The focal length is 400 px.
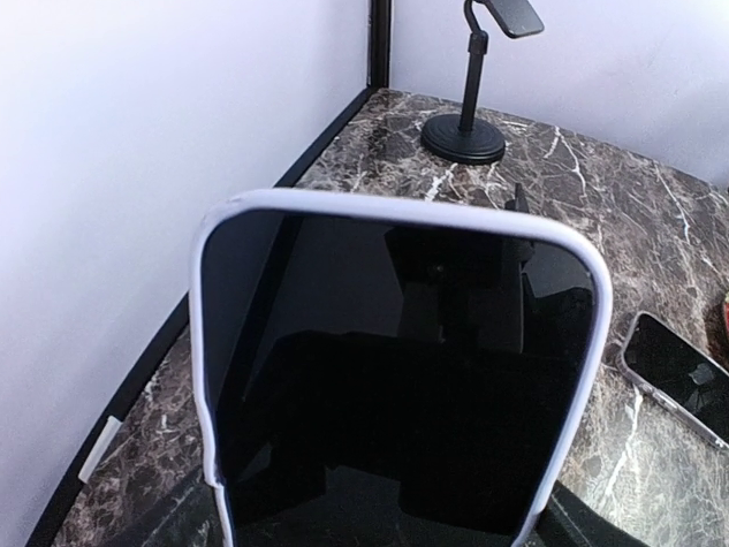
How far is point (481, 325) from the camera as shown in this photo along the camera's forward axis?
0.066 metres

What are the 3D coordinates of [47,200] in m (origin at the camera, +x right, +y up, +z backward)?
(-0.190, 0.044, -0.182)

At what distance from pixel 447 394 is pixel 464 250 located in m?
0.027

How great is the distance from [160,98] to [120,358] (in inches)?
8.19

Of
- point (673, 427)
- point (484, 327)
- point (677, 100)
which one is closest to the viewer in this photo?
point (484, 327)

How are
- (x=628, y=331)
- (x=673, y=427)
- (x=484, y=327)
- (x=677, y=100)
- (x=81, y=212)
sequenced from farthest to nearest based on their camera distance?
(x=677, y=100) → (x=628, y=331) → (x=673, y=427) → (x=81, y=212) → (x=484, y=327)

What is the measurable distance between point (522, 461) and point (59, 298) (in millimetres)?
273

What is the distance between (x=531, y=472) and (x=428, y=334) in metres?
0.036

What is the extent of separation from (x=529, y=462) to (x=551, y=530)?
0.017m

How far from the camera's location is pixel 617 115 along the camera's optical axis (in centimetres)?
54.2

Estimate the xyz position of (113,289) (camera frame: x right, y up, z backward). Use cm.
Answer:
(-18.8, -1.2, -25.5)

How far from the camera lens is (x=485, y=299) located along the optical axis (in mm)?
65

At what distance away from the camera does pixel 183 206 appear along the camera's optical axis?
310 mm

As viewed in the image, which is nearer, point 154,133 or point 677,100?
point 154,133

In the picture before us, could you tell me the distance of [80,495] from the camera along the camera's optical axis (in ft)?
0.663

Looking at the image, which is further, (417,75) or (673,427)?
(417,75)

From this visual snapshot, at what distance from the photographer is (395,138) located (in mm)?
493

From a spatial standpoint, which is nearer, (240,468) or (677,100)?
(240,468)

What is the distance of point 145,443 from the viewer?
0.236 metres

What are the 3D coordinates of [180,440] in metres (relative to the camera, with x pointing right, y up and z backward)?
(-0.129, -0.118, -0.240)

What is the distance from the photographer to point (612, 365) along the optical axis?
0.279 meters

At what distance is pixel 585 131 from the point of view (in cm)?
59.0
